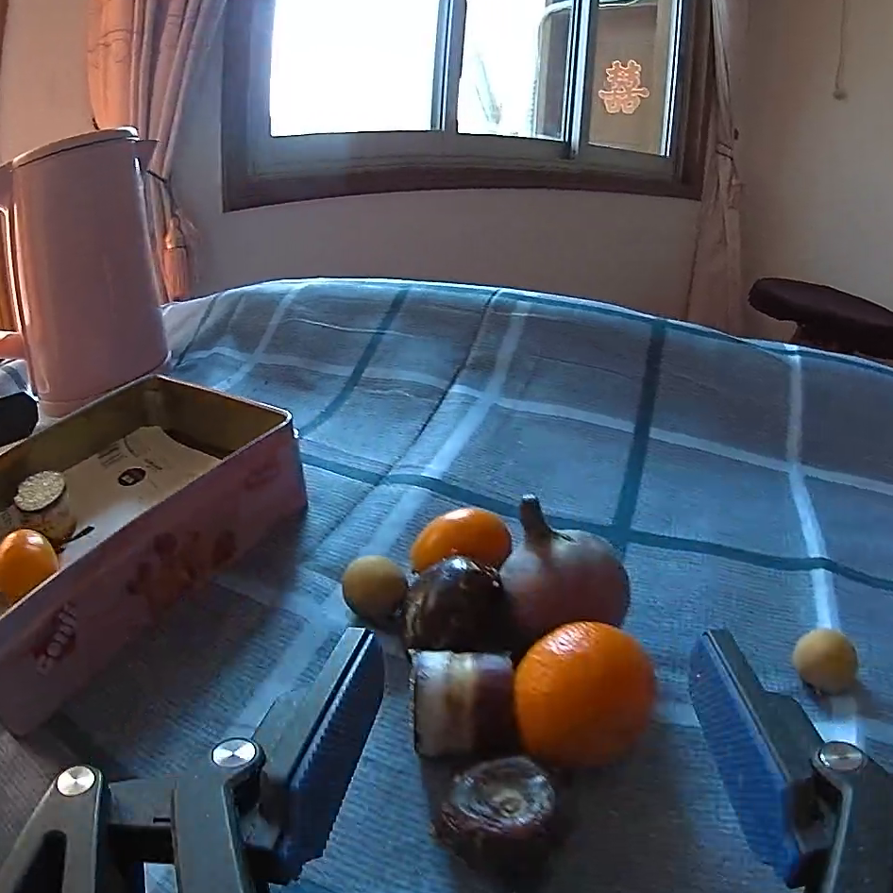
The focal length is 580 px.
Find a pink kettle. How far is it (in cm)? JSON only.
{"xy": [83, 294], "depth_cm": 33.7}
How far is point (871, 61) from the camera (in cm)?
154.6
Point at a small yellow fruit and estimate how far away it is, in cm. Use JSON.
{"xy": [822, 656], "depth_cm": 19.7}
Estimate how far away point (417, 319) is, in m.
0.430
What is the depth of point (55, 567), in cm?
19.2
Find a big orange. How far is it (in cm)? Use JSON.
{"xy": [586, 686], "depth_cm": 15.6}
